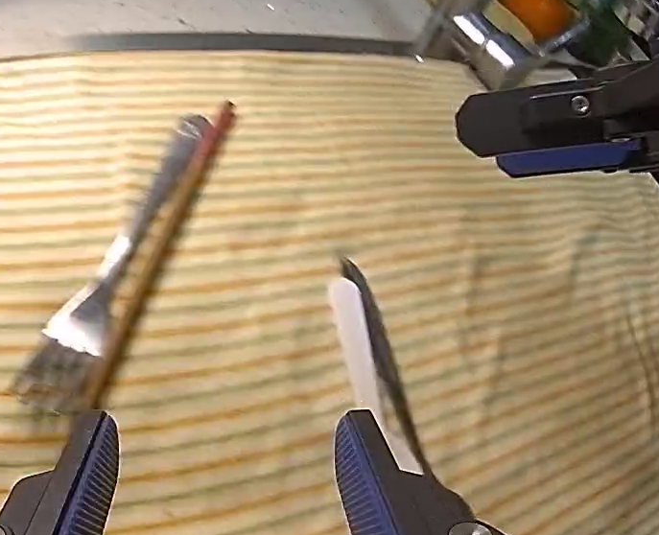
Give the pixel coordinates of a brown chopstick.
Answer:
(156, 260)

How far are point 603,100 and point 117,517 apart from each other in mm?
201

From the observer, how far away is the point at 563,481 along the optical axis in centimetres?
25.5

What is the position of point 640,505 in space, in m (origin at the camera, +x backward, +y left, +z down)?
(-0.264, -0.169, 0.122)

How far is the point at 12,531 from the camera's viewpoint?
0.228 ft

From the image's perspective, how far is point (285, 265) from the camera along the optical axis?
10.62 inches

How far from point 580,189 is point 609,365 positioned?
0.141 m

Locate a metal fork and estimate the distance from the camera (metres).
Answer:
(85, 326), 0.217 metres

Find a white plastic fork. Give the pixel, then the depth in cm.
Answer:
(359, 345), 25.8 cm

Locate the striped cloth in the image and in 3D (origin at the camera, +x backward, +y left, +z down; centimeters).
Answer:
(527,355), at (-29.0, -10.2, 4.4)

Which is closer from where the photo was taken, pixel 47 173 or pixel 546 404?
pixel 47 173

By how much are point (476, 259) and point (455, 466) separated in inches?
4.59

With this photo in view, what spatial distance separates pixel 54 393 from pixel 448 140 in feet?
0.897

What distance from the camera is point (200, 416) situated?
21.6cm

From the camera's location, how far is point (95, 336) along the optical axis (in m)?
0.216

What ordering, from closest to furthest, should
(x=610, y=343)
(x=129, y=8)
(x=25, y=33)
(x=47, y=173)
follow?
(x=47, y=173) < (x=610, y=343) < (x=25, y=33) < (x=129, y=8)

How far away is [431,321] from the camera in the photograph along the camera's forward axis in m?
0.281

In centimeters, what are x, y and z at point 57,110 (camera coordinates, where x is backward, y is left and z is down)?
(-27.1, 13.7, -8.1)

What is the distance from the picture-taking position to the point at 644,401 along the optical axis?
11.97 inches

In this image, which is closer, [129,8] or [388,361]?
[388,361]

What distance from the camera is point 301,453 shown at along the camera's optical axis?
8.76 inches
